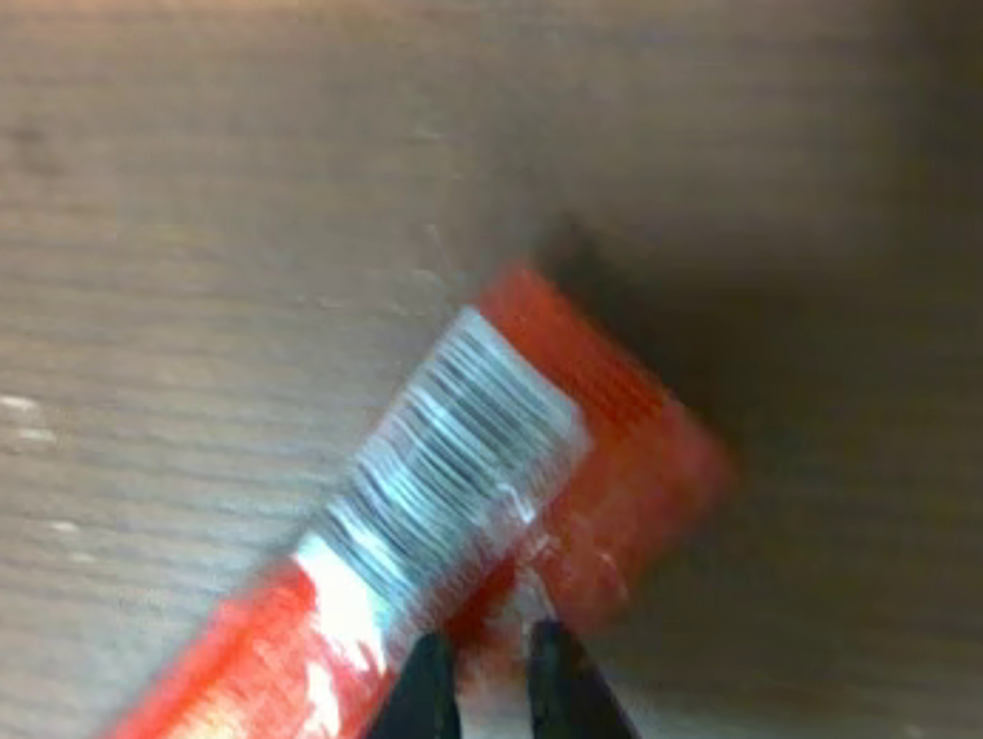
<question>How long is it, the barcode?
1: 3.2 cm
2: 6.5 cm</question>
<answer>1</answer>
<question>Give me the depth of the red sachet pack at (532, 473).
1: 10.2 cm
2: 5.4 cm
3: 19.1 cm</question>
<answer>1</answer>
<question>Distance from the barcode at (475, 441) to the red sachet pack at (532, 473)?</question>
<answer>0.7 cm.</answer>
